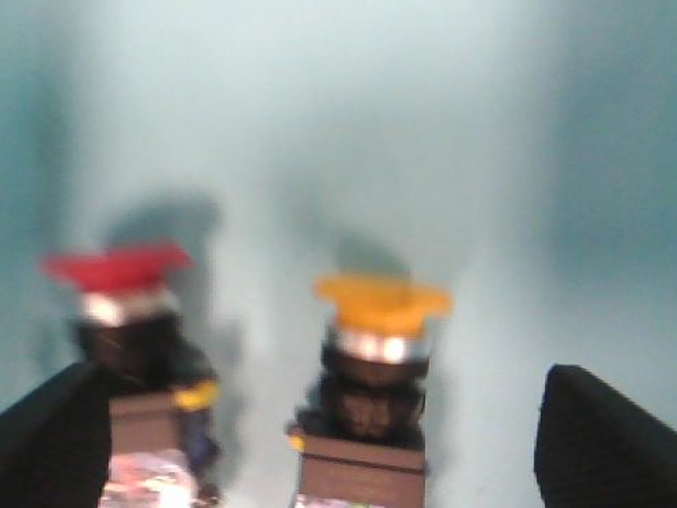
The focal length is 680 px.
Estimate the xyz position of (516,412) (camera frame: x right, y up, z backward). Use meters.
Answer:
(0.056, -0.050, -0.217)

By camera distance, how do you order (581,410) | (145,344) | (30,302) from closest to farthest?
(581,410) → (145,344) → (30,302)

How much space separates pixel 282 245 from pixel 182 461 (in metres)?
0.075

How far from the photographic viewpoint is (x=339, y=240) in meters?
0.222

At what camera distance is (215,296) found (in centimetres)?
22.3

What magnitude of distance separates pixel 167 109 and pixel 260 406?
10.3 centimetres

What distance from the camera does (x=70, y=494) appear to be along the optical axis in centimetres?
10.0

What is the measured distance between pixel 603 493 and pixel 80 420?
0.076 metres

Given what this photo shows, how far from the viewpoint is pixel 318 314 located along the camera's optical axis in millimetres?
221

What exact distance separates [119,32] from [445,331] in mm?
145

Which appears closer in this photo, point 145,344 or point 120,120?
point 145,344

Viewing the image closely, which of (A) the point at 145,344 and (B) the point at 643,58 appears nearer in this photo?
(A) the point at 145,344

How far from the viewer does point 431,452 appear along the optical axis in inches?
8.62

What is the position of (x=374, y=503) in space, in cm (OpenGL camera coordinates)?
(1.0, -6.6, -18.1)

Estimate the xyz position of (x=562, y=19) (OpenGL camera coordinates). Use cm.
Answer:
(7.0, 7.4, -21.6)

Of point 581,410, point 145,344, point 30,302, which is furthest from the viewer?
point 30,302

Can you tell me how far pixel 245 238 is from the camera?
22.3 cm

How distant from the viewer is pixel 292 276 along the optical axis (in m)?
0.222

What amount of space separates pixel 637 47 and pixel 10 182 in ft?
0.656

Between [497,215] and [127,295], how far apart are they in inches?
4.57

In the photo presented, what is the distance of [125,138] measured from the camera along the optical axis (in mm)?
225

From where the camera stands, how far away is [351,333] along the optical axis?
0.186 meters

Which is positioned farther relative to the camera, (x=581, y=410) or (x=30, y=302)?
(x=30, y=302)
